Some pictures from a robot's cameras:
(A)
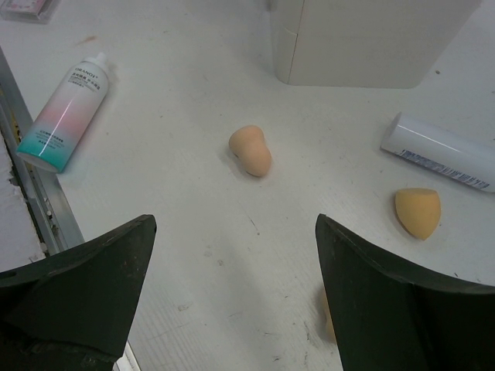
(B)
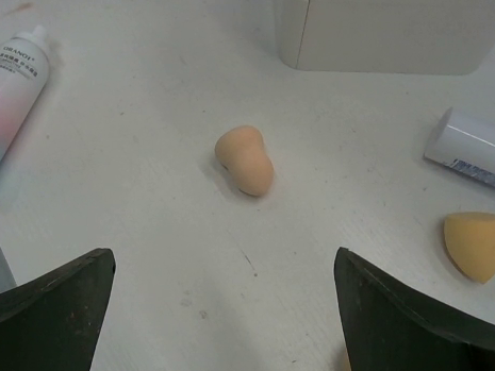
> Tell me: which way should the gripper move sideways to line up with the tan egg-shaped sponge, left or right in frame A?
Right.
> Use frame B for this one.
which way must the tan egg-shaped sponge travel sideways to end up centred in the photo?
Left.
